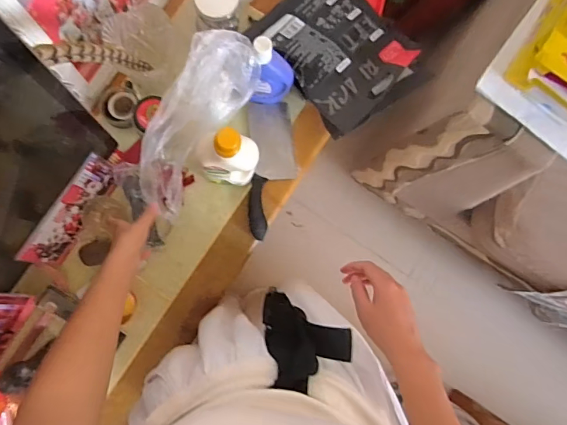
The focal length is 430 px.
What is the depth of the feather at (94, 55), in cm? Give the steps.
Endpoints: (36, 54), (149, 63)
Real size ≈ 16.3 cm
Apparent size = sqrt((149 - 36)^2 + (63 - 54)^2) = 113 px
Depth = focal length * real size / apparent size = 430 * 16.3 / 113 = 62.0 cm
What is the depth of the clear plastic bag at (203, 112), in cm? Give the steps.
Endpoints: (239, 33), (151, 205)
Real size ≈ 32.6 cm
Apparent size = sqrt((239 - 151)^2 + (205 - 33)^2) = 193 px
Depth = focal length * real size / apparent size = 430 * 32.6 / 193 = 72.6 cm
